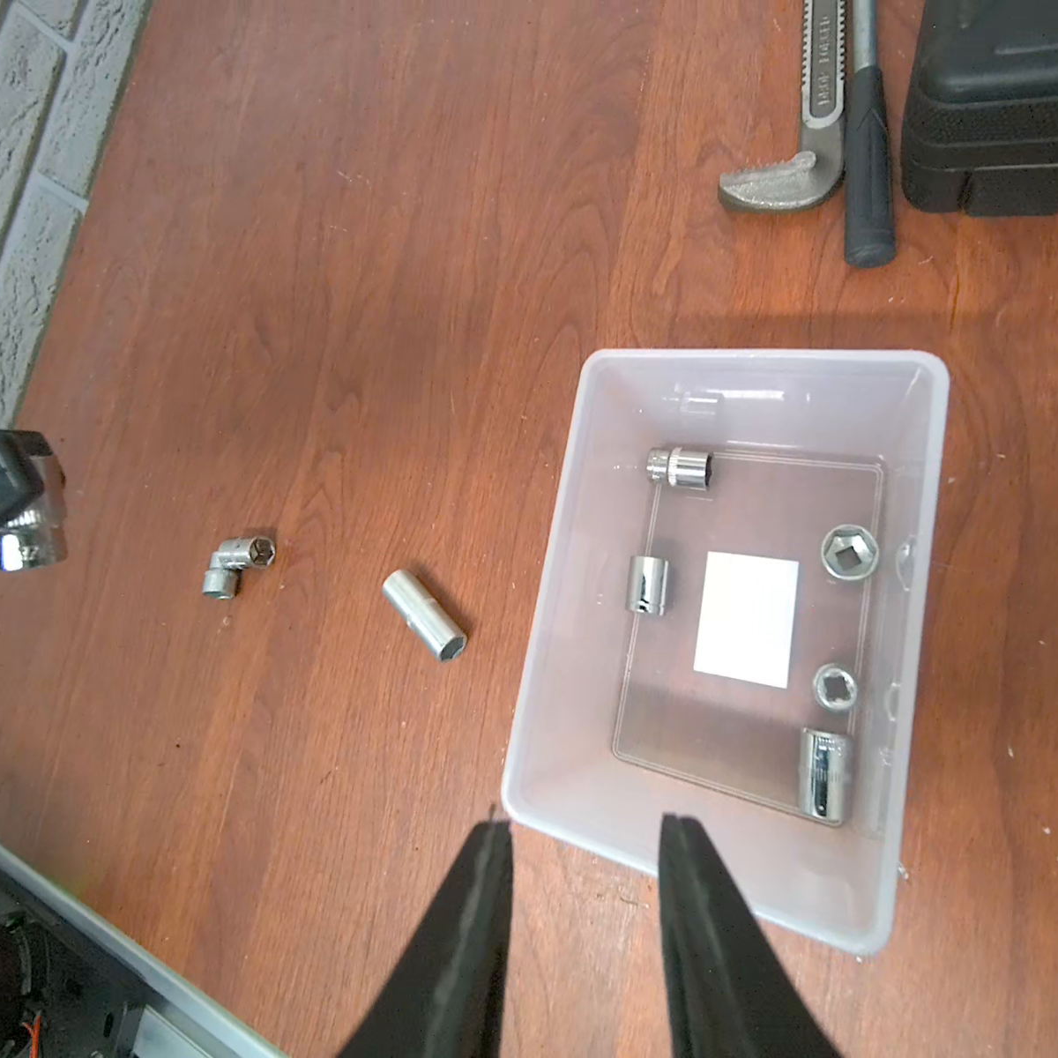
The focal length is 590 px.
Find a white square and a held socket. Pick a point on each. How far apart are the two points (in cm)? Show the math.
White square: pixel (745, 616), depth ≈ 23.4 cm
Held socket: pixel (28, 542), depth ≈ 15.2 cm
Gap across the image ≈ 20.7 cm
Depth gap = 23.4 − 15.2 = 8.2 cm
Total distance = √(gap across the image² + depth gap²) = √(20.7² + 8.2²) = 22.3 cm
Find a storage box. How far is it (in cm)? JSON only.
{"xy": [735, 367], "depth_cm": 18.8}
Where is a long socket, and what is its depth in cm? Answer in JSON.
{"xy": [426, 612], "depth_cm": 28.1}
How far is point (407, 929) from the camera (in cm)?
26.7
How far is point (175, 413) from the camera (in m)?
0.423
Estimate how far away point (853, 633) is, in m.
0.219
